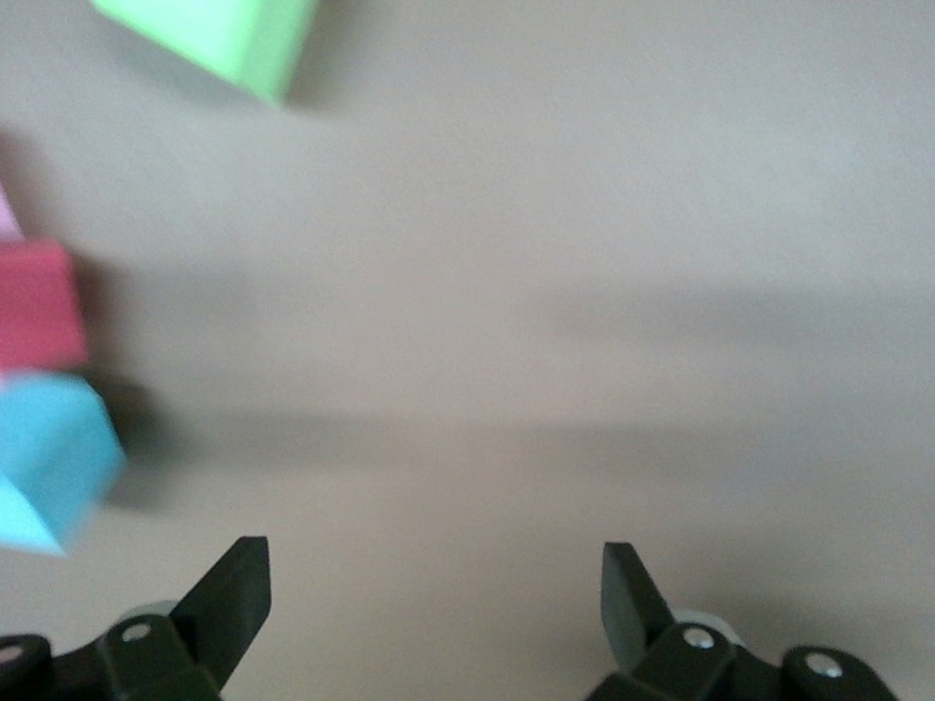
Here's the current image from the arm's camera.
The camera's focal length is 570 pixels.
Q: If the picture were rotated 90 degrees to the right, would the red block at column 40, row 313 sit above or below the green block at column 249, row 43?
A: above
Q: Which sideways nudge to the light blue block at column 60, row 446 is the risky one with the green block at column 249, row 43 nearby, right or left from the camera's view?
A: right
